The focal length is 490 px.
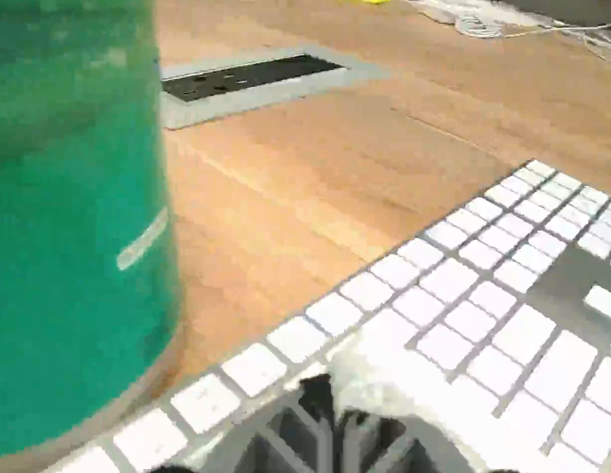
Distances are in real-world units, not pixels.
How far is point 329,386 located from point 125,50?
0.290 feet

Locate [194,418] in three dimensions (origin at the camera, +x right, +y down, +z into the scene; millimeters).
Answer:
(-32, 52, 137)

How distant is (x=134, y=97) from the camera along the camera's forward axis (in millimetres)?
107

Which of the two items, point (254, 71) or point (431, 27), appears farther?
point (431, 27)

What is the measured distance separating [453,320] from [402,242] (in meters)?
0.05

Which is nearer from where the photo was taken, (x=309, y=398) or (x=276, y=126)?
(x=309, y=398)

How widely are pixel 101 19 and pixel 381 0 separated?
86.6cm

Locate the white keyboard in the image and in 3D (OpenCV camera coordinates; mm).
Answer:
[534, 320], at (91, 33, 185)

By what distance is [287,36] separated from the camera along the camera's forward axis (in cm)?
56.2

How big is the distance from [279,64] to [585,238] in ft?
1.06

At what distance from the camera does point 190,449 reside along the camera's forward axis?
0.13 meters

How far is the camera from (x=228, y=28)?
0.57 m

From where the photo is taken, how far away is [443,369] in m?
0.16

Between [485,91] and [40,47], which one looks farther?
[485,91]

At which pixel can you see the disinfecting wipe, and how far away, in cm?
(377, 374), 11.9 cm

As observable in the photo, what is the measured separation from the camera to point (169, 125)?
0.33 meters

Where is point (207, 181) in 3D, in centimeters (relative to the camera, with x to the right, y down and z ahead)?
(-5.4, -3.1, 26.8)

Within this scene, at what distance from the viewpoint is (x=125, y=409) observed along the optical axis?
13.6 centimetres

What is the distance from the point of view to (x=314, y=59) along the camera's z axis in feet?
1.60
